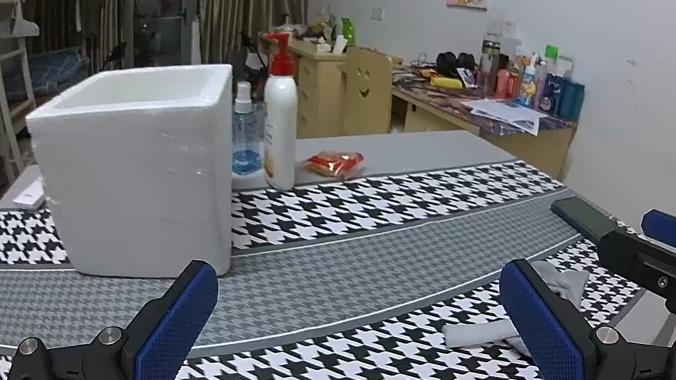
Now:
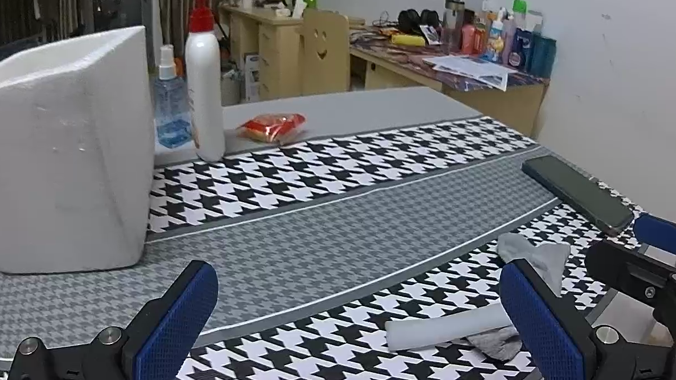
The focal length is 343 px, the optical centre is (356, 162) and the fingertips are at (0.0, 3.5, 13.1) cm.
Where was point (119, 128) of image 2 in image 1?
[224, 157]
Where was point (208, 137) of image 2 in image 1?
[283, 169]
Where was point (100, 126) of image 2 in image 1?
[219, 155]
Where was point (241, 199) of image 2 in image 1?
[314, 224]
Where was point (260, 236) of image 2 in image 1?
[335, 256]
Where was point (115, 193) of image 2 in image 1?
[219, 213]
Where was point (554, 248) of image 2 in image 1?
[576, 274]
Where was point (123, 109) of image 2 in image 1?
[223, 140]
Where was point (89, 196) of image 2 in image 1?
[195, 214]
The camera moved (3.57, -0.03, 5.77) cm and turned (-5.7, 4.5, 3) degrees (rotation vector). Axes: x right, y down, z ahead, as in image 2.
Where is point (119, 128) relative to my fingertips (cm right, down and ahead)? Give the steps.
In image 1: (224, 157)
Lens distortion: too large to triangulate
Depth by eye ≈ 19.6 cm
Right of the camera ≈ -16.6 cm
Down from the camera ≈ -2.4 cm
Offset = (right, down, depth) − fingertips = (-16.6, -2.4, 19.6) − (0.0, 3.5, 13.1) = (-16.6, -5.9, 6.5) cm
Would the fingertips close on that exact spot? no
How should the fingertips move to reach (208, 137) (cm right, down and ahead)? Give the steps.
In image 1: (283, 169)
Lens distortion: too large to triangulate
Depth by eye ≈ 33.8 cm
Right of the camera ≈ -15.7 cm
Down from the camera ≈ -2.7 cm
Offset = (right, down, depth) − fingertips = (-15.7, -2.7, 33.8) − (0.0, 3.5, 13.1) = (-15.7, -6.2, 20.7) cm
Would the fingertips close on that exact spot? no
